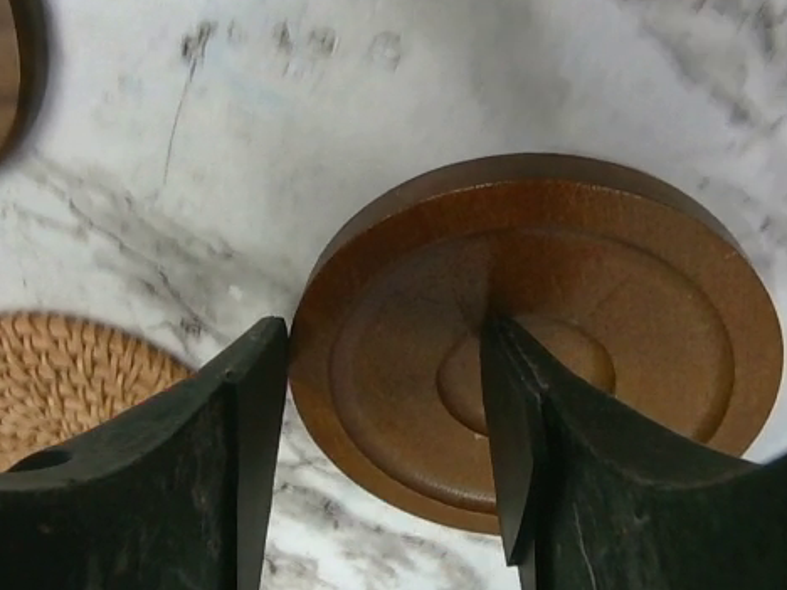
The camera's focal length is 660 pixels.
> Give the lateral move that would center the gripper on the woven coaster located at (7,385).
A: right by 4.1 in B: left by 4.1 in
B
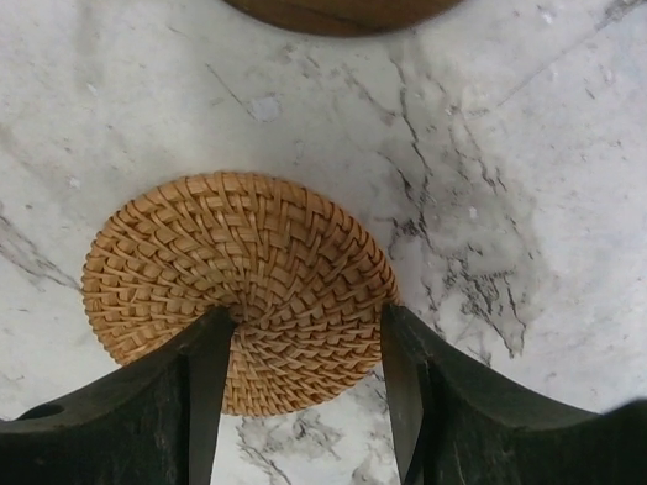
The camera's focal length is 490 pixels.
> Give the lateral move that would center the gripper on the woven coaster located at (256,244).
left by 0.5 in
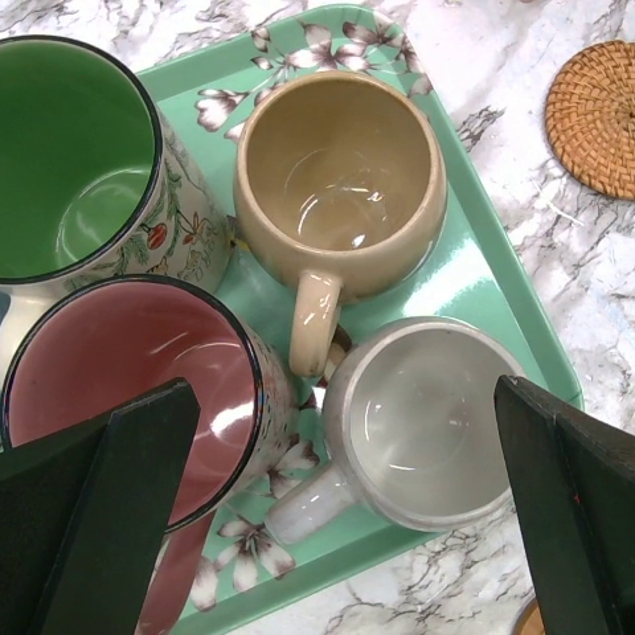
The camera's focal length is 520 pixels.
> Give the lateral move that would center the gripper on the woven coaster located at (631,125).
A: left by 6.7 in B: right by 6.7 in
B
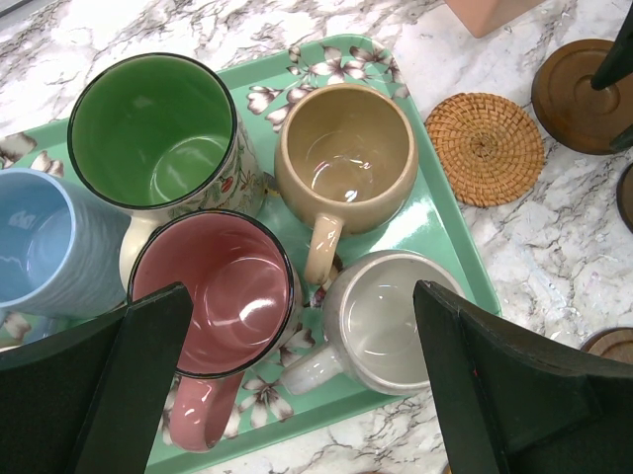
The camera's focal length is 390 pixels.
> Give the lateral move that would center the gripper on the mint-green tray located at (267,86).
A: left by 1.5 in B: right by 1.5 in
A
